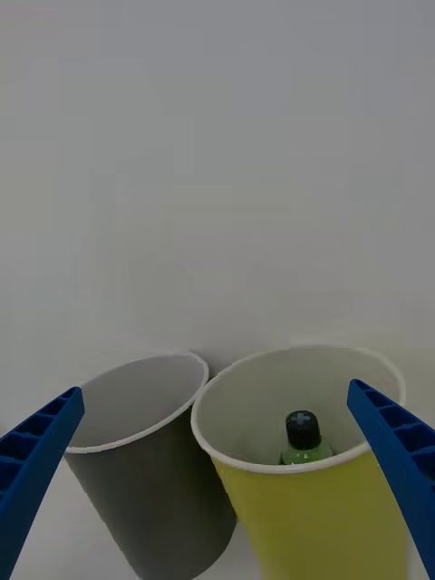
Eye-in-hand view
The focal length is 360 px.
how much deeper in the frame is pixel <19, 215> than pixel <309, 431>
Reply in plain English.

About 21.6 centimeters further away.

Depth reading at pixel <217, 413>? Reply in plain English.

About 39.6 centimeters.

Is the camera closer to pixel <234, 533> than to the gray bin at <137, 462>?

No

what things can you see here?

two cups, a small bottle, blue gripper fingers

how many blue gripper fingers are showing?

two

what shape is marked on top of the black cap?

cross

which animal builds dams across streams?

a beaver

